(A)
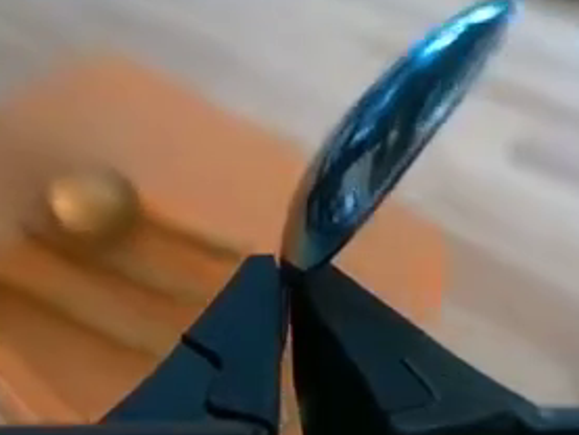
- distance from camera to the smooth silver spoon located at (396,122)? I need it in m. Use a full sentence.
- By my estimate, the smooth silver spoon located at (396,122) is 0.09m from the camera.
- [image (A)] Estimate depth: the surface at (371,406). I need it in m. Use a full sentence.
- The picture puts the surface at (371,406) at a depth of 0.07m.
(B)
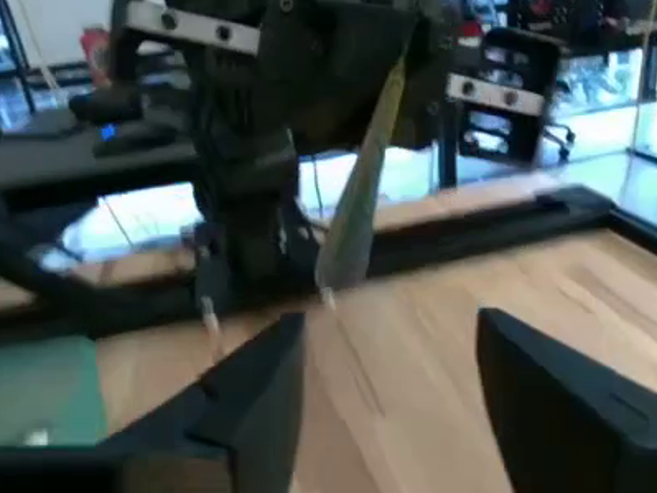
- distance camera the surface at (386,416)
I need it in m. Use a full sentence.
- Measured from the camera, the surface at (386,416) is 0.36m away.
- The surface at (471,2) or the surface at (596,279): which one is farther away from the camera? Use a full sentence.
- Of the surface at (471,2) and the surface at (596,279), the one sitting further away is the surface at (471,2).
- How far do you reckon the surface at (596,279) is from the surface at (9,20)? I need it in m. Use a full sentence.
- Between the surface at (596,279) and the surface at (9,20), the distance is 2.77m.
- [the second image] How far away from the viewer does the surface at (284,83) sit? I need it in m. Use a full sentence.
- The distance between the lens and the surface at (284,83) is 0.20m.
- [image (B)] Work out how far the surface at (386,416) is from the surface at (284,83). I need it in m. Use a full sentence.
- The vector from the surface at (386,416) to the surface at (284,83) has a length of 0.24m.
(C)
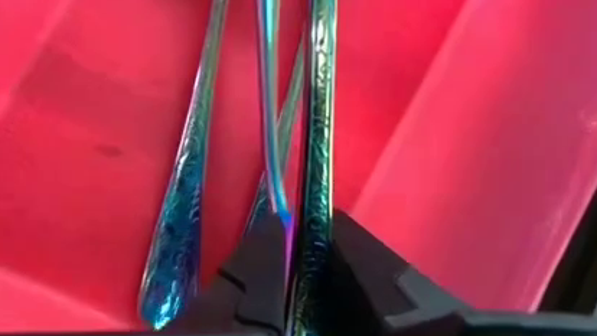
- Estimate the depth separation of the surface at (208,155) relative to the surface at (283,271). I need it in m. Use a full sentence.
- Seen from the camera, the surface at (208,155) lies further off than the surface at (283,271) by about 0.07m.
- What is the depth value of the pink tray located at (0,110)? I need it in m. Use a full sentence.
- The camera is separated from the pink tray located at (0,110) by 0.12m.
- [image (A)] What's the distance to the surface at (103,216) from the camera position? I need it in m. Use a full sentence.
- The depth at the surface at (103,216) is 0.30m.
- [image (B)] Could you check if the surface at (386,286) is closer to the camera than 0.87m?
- yep
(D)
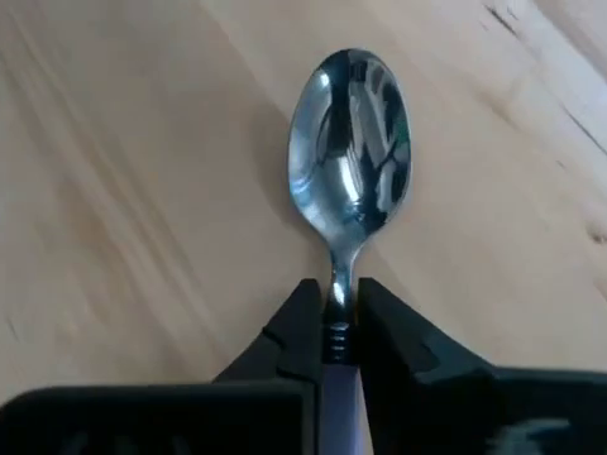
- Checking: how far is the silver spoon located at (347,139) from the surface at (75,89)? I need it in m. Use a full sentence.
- The segment joining the silver spoon located at (347,139) and the surface at (75,89) has a length of 0.08m.
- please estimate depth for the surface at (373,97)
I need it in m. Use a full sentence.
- The z-distance from the camera to the surface at (373,97) is 0.10m.
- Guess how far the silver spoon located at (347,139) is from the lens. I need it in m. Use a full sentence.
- By my estimate, the silver spoon located at (347,139) is 0.10m from the camera.
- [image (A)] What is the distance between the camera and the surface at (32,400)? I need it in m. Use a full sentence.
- The surface at (32,400) lies at roughly 0.25m from the camera.
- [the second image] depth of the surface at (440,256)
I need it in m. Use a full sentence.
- The surface at (440,256) is at a depth of 0.53m.
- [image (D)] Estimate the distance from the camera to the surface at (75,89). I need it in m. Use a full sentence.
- Relative to the camera, the surface at (75,89) sits at a depth of 0.12m.
